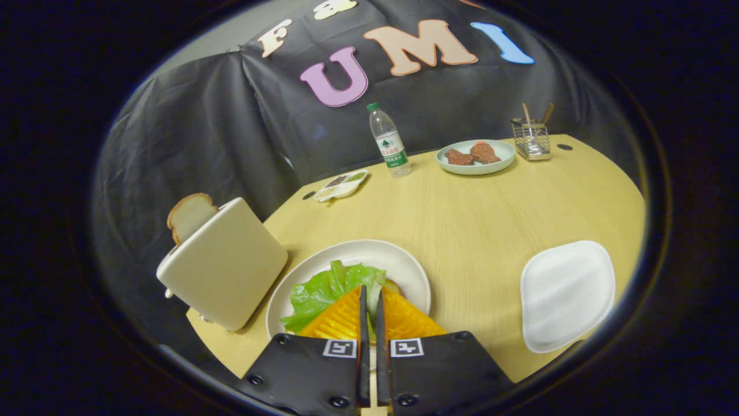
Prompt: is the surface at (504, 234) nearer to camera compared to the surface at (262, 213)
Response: Yes.

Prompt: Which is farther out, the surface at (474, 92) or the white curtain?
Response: Not visible.

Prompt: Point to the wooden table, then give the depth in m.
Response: (462, 220), 0.281 m

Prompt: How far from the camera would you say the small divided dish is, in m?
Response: 0.584 m.

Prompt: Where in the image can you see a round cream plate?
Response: (405, 263)

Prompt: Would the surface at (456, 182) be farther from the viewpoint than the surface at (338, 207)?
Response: No.

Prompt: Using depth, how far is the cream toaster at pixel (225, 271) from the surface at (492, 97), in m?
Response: 0.945 m.

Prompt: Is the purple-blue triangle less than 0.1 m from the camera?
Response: Not found.

